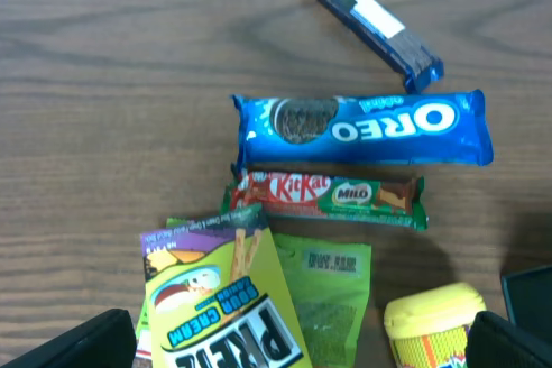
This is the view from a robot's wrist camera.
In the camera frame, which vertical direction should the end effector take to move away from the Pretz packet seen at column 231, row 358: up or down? up
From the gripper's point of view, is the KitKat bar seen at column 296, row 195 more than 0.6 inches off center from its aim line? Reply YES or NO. YES
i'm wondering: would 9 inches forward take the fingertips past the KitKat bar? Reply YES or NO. YES
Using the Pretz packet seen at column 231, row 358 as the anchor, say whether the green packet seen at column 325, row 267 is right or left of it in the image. right
